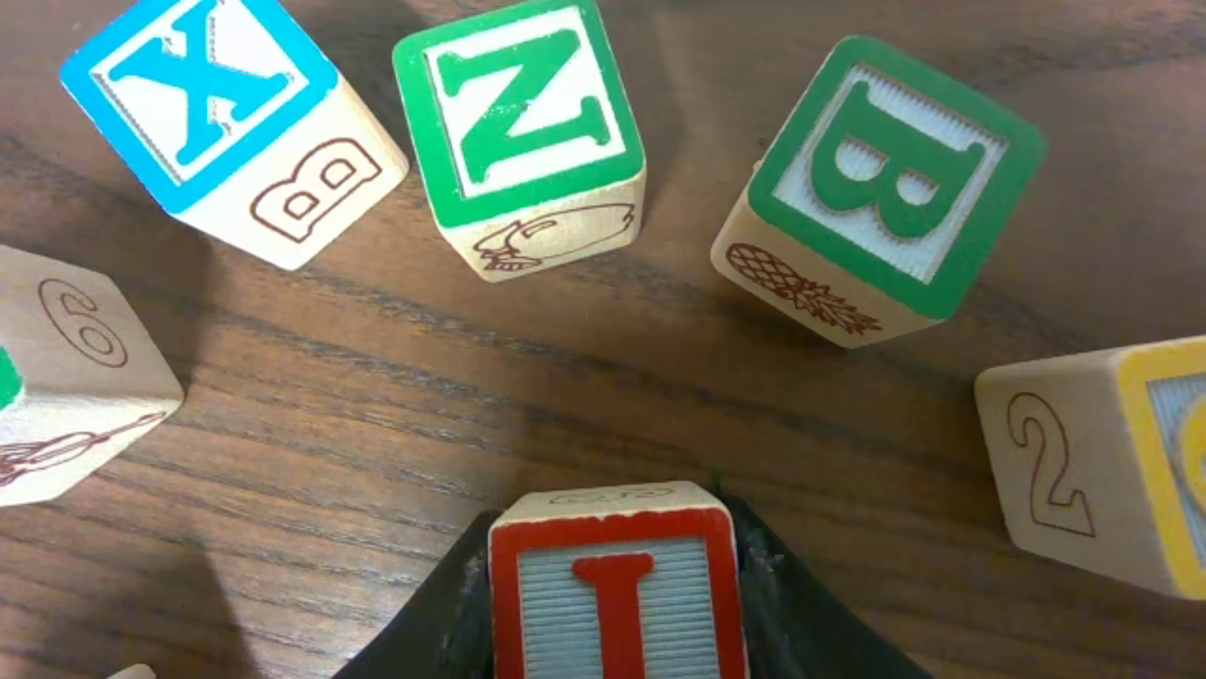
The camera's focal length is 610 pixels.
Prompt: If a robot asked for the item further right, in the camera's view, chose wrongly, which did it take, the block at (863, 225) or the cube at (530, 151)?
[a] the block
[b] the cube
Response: [b] the cube

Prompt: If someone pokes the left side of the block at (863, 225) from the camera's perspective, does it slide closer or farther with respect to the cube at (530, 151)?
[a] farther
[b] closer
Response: [a] farther

